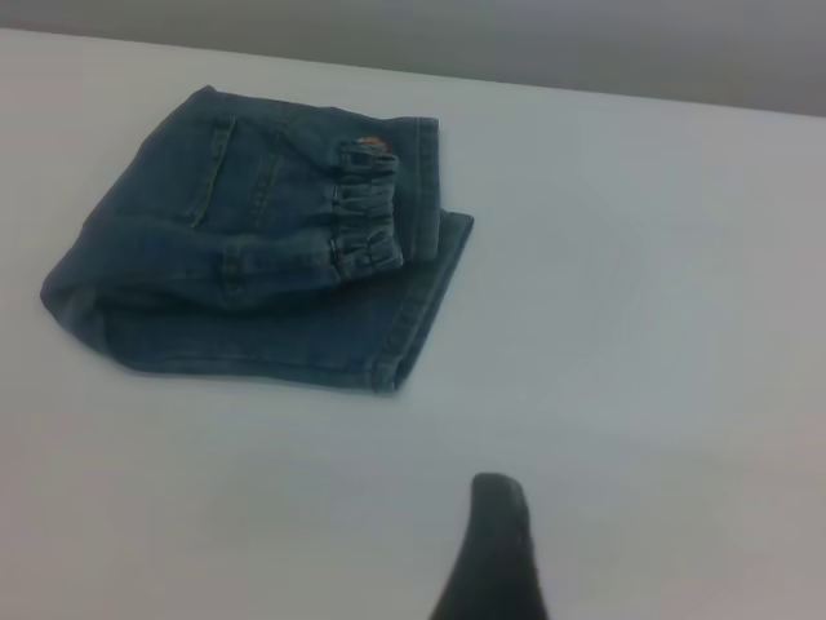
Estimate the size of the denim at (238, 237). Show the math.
True span ~ 27.2 cm
Edge pixels: (89, 216), (453, 268)
Span in pixels = sqrt((453 - 89)**2 + (268 - 216)**2) = 368 px
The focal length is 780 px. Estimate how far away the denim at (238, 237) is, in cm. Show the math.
Depth = focal length * true span / span in pixels = 780 * 27.2 / 368 = 57.7 cm
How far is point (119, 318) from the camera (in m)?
0.542
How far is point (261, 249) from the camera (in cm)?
52.7
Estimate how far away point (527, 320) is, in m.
0.560
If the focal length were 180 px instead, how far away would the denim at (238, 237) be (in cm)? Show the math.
Depth = focal length * true span / span in pixels = 180 * 27.2 / 368 = 13.3 cm
